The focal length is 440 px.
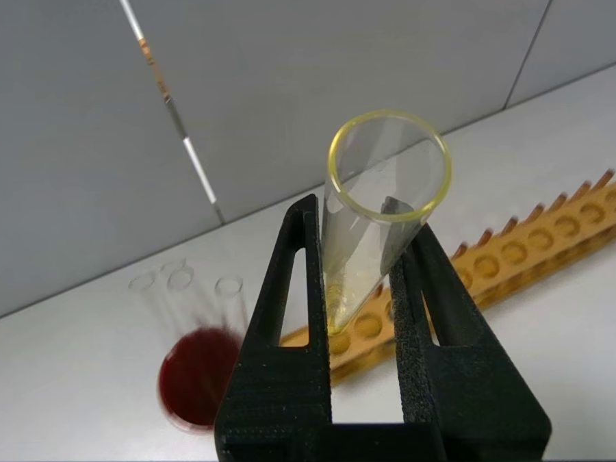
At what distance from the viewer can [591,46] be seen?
0.548m

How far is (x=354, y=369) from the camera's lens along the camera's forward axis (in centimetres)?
42.1

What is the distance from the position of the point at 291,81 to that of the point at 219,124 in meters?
0.075

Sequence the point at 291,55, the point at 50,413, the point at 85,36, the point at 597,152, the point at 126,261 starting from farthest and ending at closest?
the point at 597,152 → the point at 126,261 → the point at 50,413 → the point at 291,55 → the point at 85,36

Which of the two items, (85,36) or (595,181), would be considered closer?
(85,36)

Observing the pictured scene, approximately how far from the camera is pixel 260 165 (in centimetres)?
46.4

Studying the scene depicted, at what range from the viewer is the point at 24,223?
0.394 metres

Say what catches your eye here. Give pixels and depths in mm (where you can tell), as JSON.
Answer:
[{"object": "red cup", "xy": [196, 375], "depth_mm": 382}, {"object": "yellow tube", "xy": [384, 187]}, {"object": "rack", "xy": [518, 250], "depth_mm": 394}]

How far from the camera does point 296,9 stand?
13.31 inches

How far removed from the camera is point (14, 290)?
46.1 cm

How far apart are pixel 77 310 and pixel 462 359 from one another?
49.7cm

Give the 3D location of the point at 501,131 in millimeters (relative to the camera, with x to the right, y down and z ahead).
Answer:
(251, -130, 566)

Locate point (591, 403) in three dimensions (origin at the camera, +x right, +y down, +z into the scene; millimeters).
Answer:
(261, 159, 400)

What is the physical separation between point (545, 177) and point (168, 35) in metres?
0.449

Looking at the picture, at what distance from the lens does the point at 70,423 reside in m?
0.426

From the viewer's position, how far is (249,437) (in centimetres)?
6.9

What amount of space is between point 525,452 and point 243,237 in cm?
45.9

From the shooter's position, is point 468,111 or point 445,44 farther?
point 468,111
